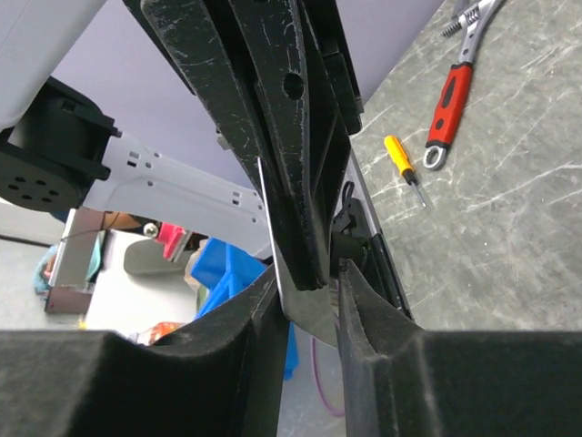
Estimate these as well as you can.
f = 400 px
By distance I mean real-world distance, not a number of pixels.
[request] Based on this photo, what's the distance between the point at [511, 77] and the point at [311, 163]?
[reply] roughly 0.356 meters
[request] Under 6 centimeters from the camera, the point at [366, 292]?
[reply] no
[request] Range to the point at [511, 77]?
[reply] roughly 0.405 meters
